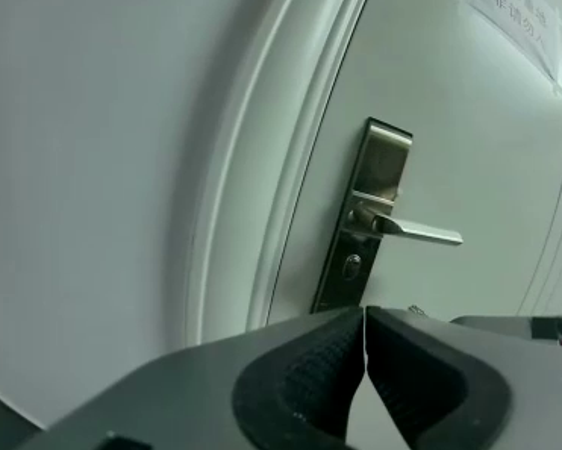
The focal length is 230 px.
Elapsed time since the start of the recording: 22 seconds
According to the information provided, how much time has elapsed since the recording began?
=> 22 seconds
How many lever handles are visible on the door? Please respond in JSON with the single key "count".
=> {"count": 1}
Estimate the distance between the camera and the door lock at (364, 214). Measure in inches.
=> 11.2
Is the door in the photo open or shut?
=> The door appears to be shut.
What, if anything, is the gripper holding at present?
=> The gripper is not holding anything.
What's the depth to the point at (167, 300) (inches)?
=> 13.2
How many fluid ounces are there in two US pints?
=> There are 32 US fluid ounces in two US pints.
